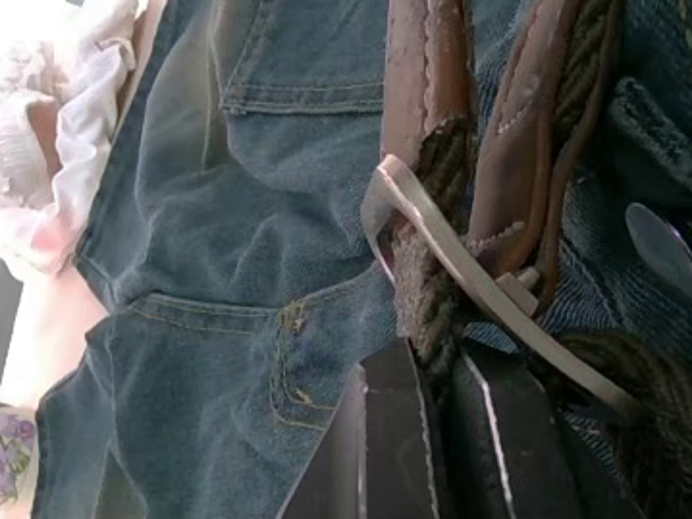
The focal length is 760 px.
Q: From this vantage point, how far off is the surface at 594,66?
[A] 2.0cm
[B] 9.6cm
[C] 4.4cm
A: [B]
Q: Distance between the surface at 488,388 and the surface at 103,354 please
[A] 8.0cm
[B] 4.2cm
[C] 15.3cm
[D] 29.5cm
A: [D]
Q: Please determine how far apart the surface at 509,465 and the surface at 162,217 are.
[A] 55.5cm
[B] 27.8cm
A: [B]
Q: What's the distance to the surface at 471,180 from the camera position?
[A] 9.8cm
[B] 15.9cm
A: [A]
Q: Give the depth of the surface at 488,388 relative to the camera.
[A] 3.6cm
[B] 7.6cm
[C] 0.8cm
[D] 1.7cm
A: [B]
